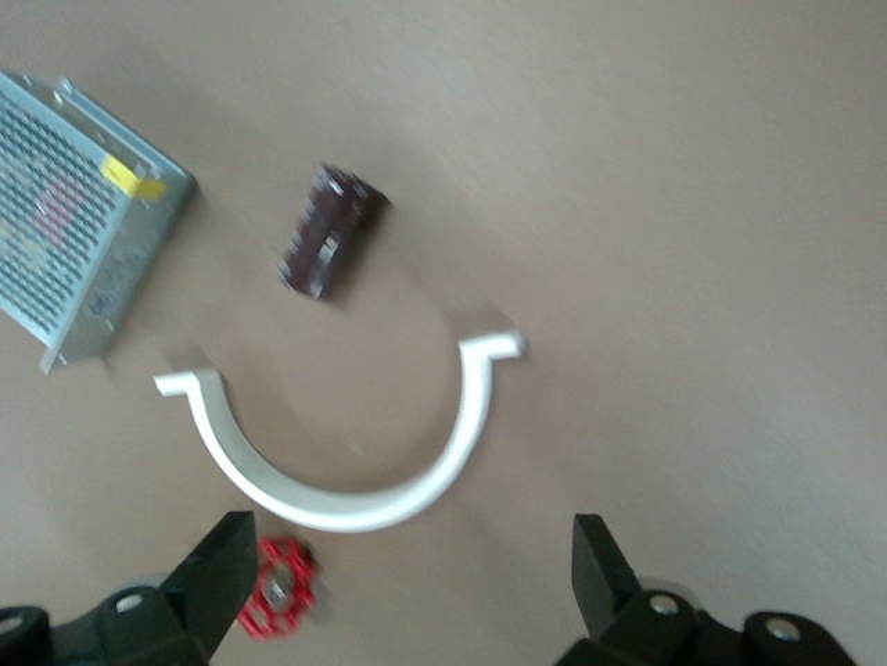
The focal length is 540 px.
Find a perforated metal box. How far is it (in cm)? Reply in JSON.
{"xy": [69, 250], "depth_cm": 27.6}
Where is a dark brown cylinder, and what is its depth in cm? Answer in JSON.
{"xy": [329, 232], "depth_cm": 25.8}
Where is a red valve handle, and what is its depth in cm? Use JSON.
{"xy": [277, 607], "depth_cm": 28.7}
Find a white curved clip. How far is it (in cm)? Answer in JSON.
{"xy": [349, 512], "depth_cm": 29.2}
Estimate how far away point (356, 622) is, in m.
0.32
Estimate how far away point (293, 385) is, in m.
0.30
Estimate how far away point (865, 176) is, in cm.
23.0
